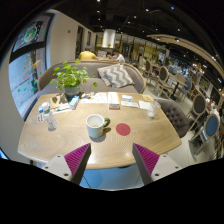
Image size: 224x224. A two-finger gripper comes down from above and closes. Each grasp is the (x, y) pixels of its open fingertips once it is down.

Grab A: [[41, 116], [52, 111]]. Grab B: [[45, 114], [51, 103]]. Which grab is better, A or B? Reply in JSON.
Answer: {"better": "B", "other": "misses"}

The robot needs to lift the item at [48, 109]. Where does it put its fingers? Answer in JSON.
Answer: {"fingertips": [[41, 111], [50, 106]]}

